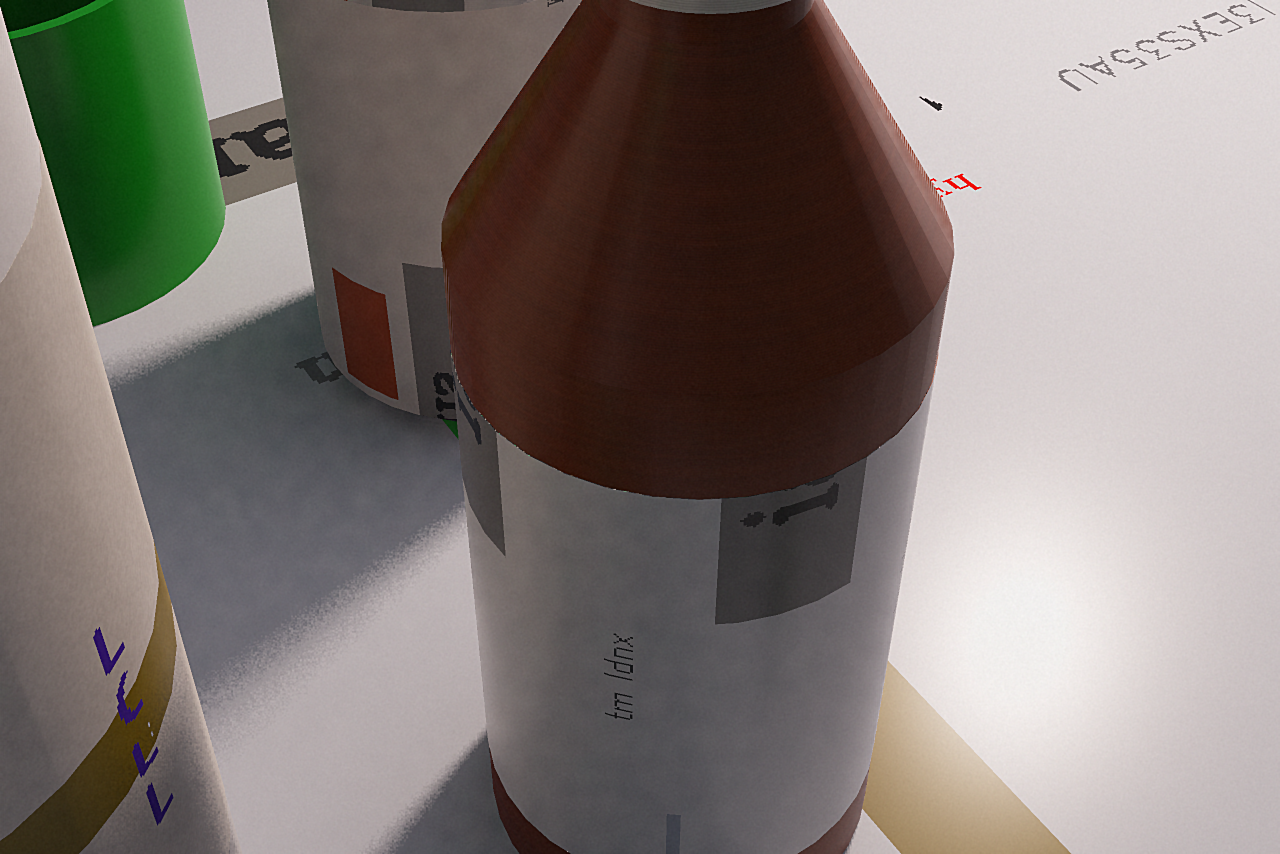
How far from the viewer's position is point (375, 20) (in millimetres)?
297

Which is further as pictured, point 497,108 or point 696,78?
point 497,108

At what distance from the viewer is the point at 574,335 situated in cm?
19.8

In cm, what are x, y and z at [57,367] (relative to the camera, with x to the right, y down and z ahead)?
(-5.9, -0.6, 17.0)

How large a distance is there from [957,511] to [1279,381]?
89 millimetres

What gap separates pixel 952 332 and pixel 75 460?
255 millimetres

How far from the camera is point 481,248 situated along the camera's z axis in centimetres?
20.8

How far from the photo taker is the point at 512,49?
0.988 feet

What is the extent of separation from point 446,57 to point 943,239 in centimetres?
12.0

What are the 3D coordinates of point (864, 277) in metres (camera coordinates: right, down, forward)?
(0.027, -0.018, 0.200)

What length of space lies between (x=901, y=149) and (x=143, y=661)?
0.112m

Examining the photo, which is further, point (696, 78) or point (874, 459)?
point (874, 459)

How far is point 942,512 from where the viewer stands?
350 millimetres

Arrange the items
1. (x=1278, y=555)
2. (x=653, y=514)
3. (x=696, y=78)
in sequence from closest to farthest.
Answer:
(x=696, y=78) → (x=653, y=514) → (x=1278, y=555)

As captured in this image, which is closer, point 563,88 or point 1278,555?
point 563,88

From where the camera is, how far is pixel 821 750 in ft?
0.839

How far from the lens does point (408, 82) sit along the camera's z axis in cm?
30.4

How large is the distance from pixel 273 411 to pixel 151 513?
38 mm

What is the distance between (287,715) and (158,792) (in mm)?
102

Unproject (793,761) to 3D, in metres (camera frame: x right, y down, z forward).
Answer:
(0.023, 0.051, 0.253)

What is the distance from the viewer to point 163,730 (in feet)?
0.685

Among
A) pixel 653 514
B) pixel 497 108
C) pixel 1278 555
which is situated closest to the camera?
pixel 653 514

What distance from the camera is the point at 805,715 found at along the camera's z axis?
0.806ft
